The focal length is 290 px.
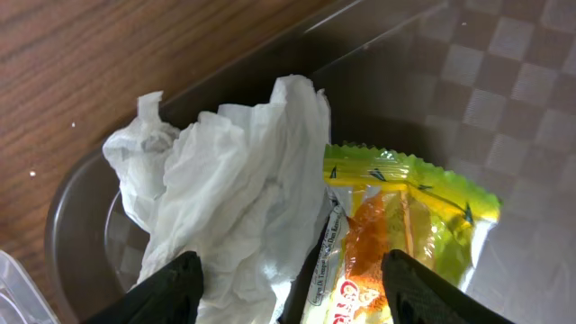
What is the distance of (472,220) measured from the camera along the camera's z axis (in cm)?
8.7

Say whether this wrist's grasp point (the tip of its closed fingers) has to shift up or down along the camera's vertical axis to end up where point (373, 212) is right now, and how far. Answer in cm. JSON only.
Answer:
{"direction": "up", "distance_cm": 1.7}

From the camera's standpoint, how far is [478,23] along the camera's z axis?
101 millimetres

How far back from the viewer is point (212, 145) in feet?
0.315

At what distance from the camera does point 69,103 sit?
0.127m

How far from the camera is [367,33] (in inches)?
4.19

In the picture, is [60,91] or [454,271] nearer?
[454,271]

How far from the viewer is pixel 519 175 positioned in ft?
0.341

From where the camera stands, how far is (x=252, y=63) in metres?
0.112

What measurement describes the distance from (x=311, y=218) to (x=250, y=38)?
0.072 metres

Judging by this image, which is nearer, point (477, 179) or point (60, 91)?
point (477, 179)

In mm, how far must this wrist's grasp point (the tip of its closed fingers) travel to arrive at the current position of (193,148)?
50

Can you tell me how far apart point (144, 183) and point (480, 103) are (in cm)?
12.4

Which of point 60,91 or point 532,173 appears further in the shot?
point 60,91

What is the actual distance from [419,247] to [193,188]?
0.250 feet

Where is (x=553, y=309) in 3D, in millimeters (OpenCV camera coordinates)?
(96, 54, 106)

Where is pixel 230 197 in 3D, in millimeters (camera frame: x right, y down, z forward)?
(-19, 11, 93)

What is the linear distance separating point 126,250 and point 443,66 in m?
0.147

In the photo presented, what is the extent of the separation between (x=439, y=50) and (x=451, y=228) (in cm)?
6.2

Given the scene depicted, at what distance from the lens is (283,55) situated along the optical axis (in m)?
0.110

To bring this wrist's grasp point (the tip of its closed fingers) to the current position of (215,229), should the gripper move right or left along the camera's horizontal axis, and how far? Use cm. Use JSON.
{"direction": "left", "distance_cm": 2.3}

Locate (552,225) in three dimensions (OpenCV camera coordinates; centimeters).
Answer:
(9.4, 2.2, 10.4)

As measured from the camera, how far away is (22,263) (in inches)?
5.29

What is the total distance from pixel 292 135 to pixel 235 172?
0.022 m

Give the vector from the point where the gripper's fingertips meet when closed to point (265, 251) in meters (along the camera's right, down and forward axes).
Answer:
(-0.007, -0.004, 0.002)
